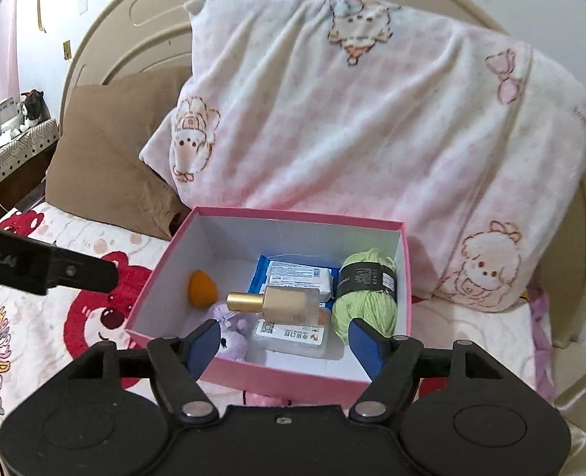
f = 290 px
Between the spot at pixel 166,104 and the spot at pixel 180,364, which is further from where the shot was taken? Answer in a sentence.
The spot at pixel 166,104 sits farther back.
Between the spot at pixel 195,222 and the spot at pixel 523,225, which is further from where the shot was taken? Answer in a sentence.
The spot at pixel 195,222 sits farther back.
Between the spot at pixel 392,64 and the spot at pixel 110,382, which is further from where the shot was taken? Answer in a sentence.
The spot at pixel 392,64 sits farther back.
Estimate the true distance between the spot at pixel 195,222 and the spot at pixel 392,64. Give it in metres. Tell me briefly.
About 0.337 metres.
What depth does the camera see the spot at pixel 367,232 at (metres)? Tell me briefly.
About 0.363 metres.
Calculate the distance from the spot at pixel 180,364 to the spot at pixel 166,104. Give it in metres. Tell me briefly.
Approximately 0.517 metres.
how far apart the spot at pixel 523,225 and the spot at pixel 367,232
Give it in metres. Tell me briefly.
approx 0.214 metres
